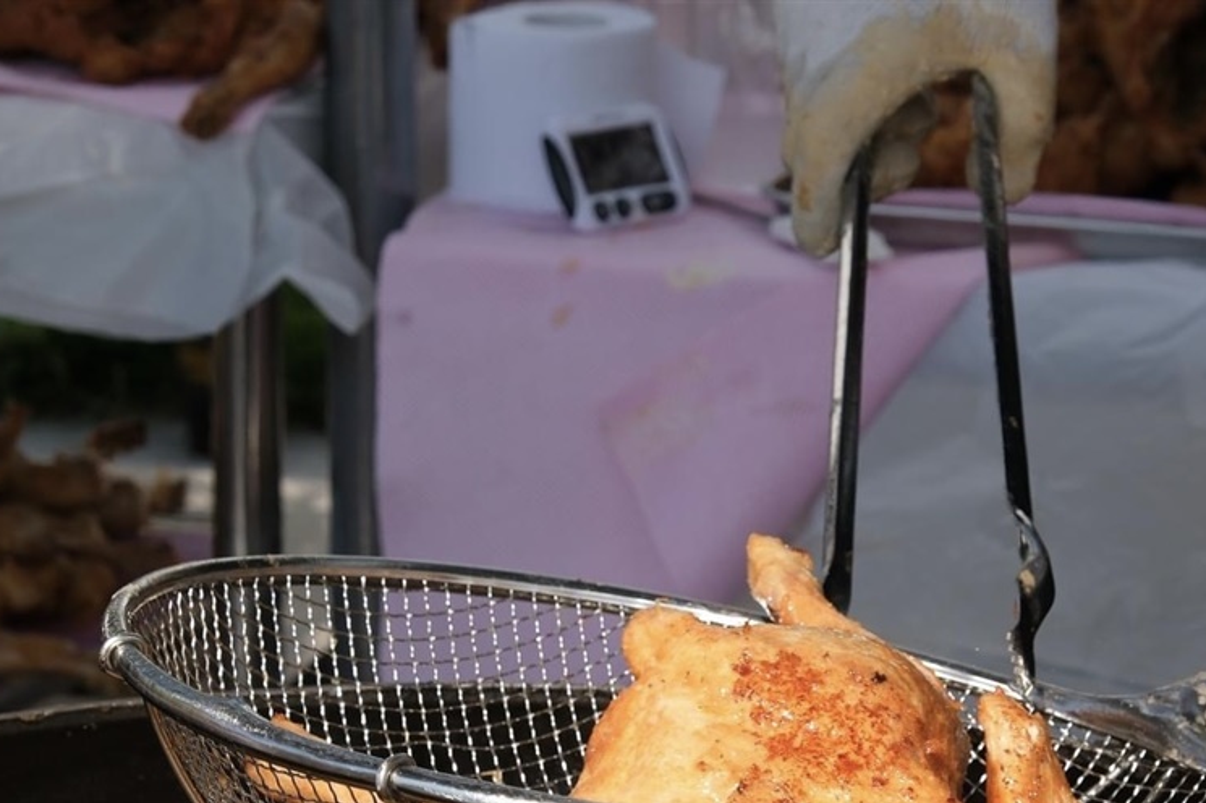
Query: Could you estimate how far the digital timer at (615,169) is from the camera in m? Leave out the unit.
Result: 1.80
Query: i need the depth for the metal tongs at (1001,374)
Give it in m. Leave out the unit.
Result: 1.09
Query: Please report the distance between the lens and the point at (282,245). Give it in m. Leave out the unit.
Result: 1.78
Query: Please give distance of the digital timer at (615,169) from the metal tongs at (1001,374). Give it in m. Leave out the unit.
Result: 0.74
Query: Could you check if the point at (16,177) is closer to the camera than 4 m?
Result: Yep.
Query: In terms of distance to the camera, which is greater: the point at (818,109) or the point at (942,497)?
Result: point at (942,497)
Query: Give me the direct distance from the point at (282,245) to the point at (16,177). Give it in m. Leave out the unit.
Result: 0.13
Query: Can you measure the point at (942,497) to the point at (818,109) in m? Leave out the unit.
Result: 0.52
